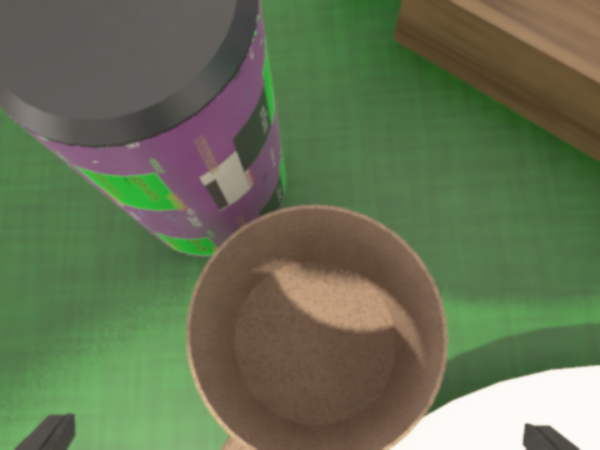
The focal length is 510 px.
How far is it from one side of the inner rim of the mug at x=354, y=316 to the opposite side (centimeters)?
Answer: 7.1
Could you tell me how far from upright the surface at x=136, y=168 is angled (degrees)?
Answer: 0
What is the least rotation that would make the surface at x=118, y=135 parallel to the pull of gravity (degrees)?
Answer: 45
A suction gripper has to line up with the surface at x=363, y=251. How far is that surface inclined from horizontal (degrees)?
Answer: 86
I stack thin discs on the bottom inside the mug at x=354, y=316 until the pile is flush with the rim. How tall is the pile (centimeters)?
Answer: 6.1
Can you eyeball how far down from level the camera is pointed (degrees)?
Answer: 75
